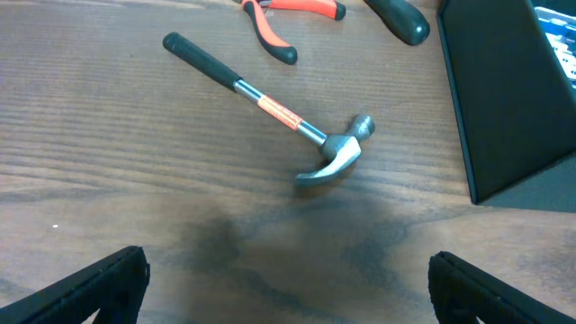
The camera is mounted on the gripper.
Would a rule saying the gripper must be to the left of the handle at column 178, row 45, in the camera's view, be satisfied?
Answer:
no
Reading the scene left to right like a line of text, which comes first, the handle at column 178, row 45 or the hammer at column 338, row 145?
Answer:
the handle
